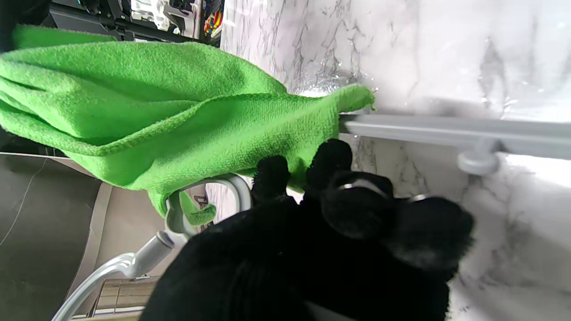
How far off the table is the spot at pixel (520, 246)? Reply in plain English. Its height is 0.0 cm.
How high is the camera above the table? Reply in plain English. It's 16.4 cm up.
